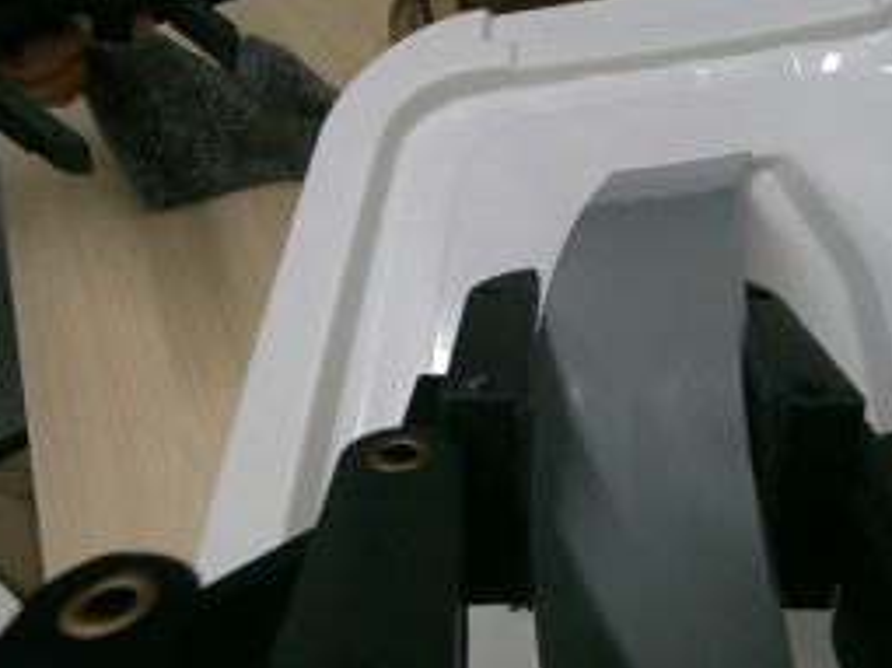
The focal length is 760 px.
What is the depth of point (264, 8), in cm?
57.3
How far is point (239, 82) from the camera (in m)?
0.44
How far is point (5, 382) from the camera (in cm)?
118.1
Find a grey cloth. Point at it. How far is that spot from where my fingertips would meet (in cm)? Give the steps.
Where the fingertips would meet: pixel (602, 320), depth ≈ 11.2 cm
Grey cloth: pixel (211, 127), depth ≈ 43.6 cm
Ahead = object depth - fingertip depth = 43.6 - 11.2 = 32.4 cm
Right of the fingertips ≈ -19.9 cm
Down from the fingertips ≈ -9.2 cm
Total distance = sqrt(ahead^2 + right^2 + down^2) = sqrt(32.4^2 + (-19.9)^2 + (-9.2)^2) = 39.1 cm
